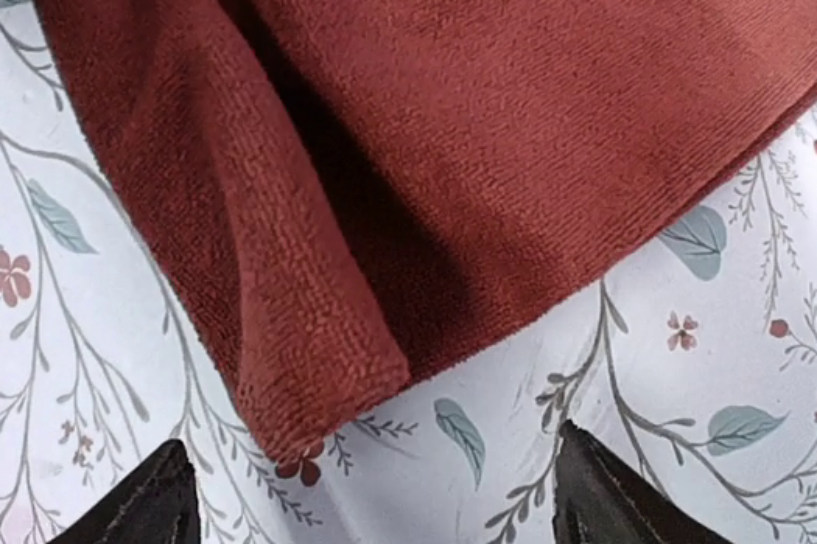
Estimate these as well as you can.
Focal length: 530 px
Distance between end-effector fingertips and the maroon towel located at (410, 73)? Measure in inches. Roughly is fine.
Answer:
About 3 in.
